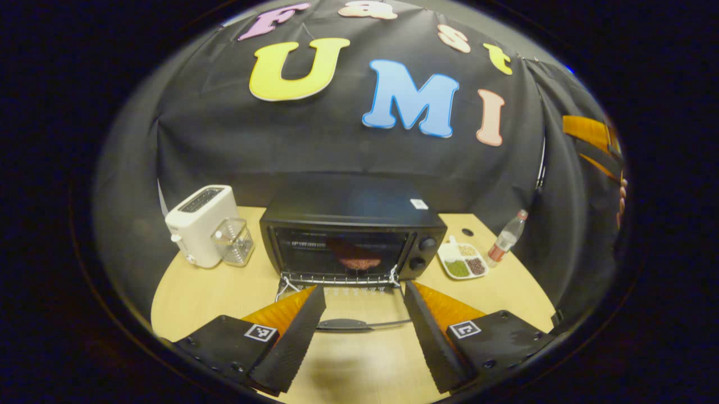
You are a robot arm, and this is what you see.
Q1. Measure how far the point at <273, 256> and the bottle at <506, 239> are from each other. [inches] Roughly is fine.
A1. 24

